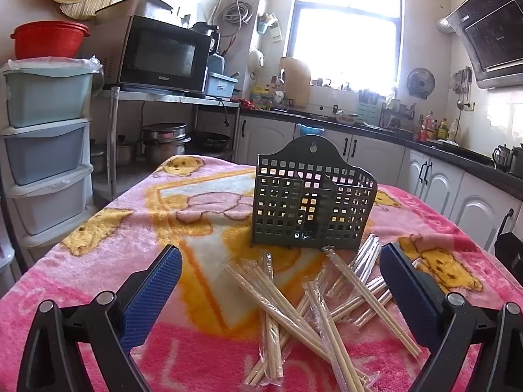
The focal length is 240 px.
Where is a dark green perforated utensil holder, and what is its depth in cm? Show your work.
Location: (311, 204)
Edges: (311, 248), (318, 136)
Span in the image = √((318 − 311)² + (248 − 136)²) = 112 px
Physical span ≈ 17.4 cm
Depth = focal length × physical span / span in the image = 240 × 17.4 / 112 = 37.3 cm
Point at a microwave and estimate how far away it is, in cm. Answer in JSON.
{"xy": [160, 54], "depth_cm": 73.2}
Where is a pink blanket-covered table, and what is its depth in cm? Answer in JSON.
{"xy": [81, 286], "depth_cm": 18.2}
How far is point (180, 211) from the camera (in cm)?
39.5
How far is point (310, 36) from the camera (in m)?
2.087
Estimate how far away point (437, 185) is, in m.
1.030
